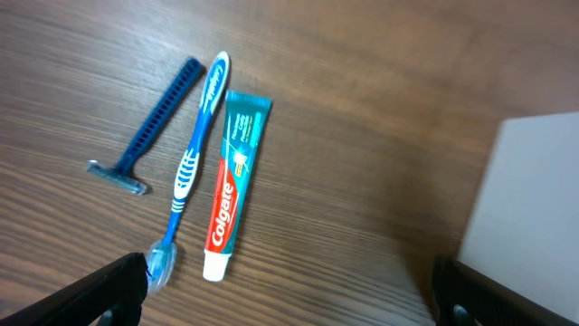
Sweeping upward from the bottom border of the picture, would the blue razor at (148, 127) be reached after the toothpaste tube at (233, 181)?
yes

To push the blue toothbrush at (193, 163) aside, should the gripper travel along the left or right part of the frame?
left

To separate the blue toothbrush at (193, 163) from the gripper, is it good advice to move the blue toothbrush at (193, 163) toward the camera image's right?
no

